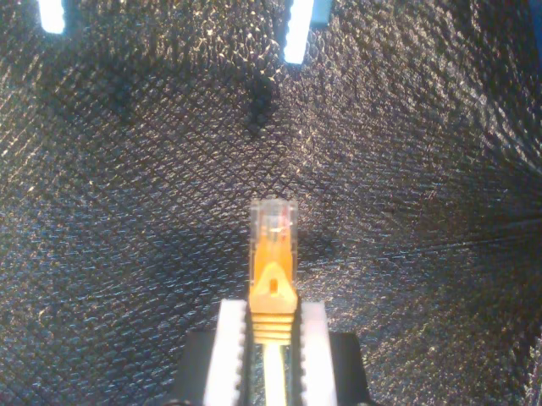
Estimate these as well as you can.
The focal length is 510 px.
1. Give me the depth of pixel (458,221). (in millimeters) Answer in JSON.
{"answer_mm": 401}
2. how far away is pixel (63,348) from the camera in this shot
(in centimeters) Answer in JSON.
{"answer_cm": 36.4}
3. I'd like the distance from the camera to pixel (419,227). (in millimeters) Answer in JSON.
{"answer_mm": 398}
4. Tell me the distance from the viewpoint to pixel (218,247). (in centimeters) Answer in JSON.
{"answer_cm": 38.5}
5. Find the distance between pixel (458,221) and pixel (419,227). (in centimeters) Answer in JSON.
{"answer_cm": 3.1}
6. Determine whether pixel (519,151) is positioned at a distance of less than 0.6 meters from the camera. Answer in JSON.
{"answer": true}
